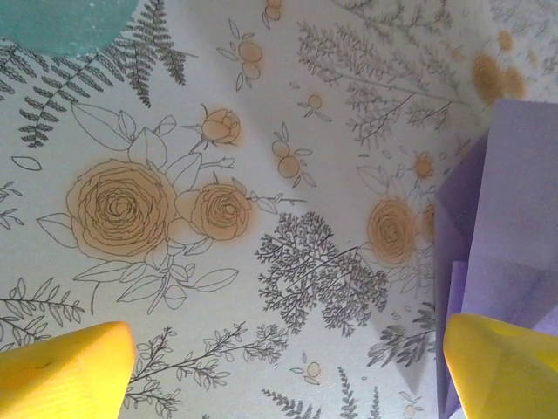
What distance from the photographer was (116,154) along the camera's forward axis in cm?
13.7

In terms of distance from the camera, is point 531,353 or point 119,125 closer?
point 531,353

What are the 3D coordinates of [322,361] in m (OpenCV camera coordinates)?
(0.020, 0.077, 0.171)

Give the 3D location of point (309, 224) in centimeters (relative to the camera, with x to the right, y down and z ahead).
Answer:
(1.4, 0.8, 17.7)

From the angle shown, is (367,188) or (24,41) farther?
(367,188)

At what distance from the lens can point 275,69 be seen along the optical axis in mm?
179

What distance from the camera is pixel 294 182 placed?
17.6cm

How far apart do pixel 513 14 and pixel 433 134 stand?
184 mm

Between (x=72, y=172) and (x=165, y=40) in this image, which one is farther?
(x=165, y=40)

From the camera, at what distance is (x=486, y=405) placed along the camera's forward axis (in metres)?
0.076

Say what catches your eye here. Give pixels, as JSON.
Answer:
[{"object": "plane", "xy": [510, 219]}]

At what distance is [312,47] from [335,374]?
17.8 cm

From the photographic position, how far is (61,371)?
0.219 ft

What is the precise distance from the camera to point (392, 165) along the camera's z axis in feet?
0.695

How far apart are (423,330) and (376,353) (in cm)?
4.0

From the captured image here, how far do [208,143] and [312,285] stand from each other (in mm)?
87

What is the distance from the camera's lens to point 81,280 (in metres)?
0.126

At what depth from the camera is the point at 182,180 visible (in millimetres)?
149
